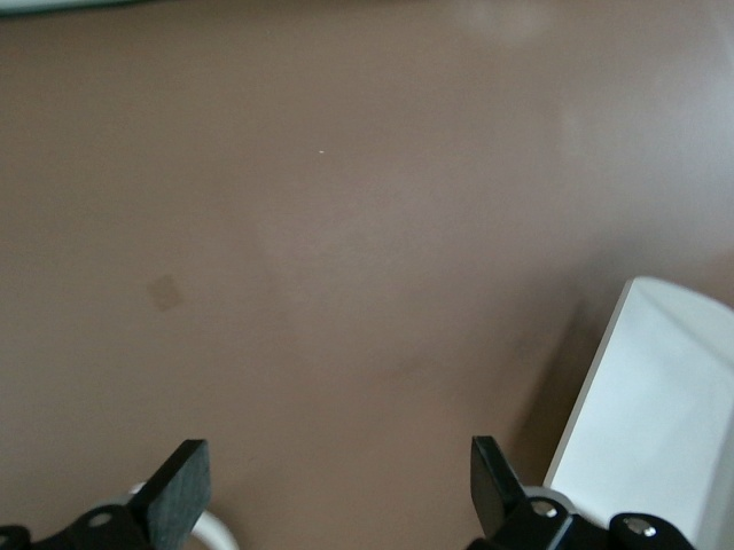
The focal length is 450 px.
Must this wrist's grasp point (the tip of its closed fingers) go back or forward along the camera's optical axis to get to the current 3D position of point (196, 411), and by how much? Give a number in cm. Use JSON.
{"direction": "forward", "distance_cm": 24.3}

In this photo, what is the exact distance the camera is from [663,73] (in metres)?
0.680

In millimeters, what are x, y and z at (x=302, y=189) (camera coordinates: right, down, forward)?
(-72, -96, 470)

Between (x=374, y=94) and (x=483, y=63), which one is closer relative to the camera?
(x=374, y=94)

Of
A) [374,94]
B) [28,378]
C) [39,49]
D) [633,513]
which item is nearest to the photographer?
[633,513]

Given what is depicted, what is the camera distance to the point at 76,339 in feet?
1.264

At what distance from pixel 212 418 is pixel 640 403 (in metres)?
0.456

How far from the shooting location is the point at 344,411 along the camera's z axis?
45.1cm

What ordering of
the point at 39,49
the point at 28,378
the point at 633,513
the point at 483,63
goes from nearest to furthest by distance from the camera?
the point at 633,513
the point at 28,378
the point at 39,49
the point at 483,63

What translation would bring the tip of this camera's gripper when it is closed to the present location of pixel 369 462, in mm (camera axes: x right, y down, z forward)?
(10, 124, 288)

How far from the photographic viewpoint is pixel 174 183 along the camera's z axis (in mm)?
430

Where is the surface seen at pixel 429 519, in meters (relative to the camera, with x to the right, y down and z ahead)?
(0.062, 0.252, 0.463)

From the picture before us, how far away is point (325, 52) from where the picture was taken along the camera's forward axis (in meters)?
0.501

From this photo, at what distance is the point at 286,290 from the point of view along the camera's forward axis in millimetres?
450

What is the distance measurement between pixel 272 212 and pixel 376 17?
10.94 inches

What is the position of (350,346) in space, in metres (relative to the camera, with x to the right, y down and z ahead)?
(-0.021, 0.069, 0.463)

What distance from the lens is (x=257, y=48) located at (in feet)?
1.560

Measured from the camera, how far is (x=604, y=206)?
602mm

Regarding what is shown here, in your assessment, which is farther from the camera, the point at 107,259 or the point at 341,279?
the point at 341,279

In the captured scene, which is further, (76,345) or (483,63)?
(483,63)

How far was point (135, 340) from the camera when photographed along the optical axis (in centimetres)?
40.0

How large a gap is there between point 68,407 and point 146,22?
0.375 meters

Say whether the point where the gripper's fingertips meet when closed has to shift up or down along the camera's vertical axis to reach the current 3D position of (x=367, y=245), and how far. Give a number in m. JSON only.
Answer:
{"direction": "up", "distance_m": 0.099}

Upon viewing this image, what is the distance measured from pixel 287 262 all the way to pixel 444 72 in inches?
12.32

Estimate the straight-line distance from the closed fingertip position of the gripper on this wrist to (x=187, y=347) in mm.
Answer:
296

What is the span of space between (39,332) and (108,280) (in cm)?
6.8

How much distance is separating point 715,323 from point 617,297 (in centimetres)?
10.7
